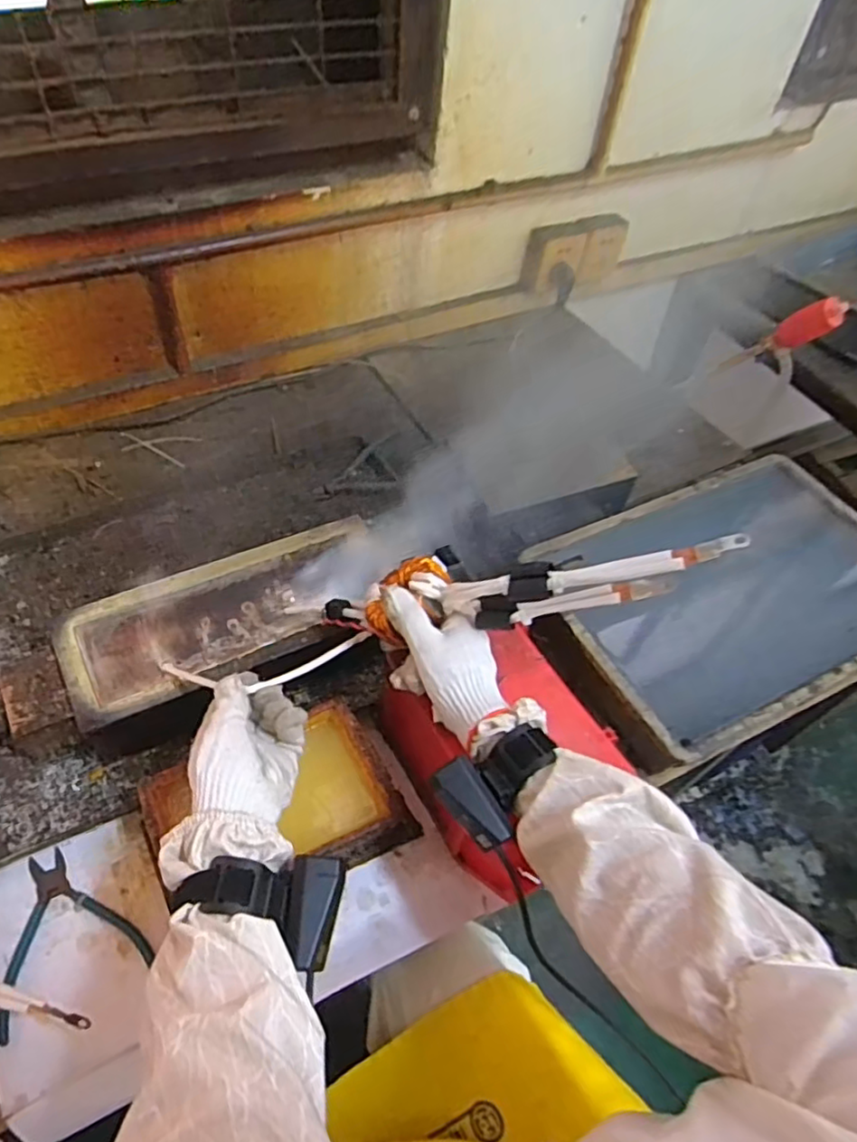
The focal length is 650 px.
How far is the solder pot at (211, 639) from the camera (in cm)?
67.6
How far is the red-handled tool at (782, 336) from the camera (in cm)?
118.2
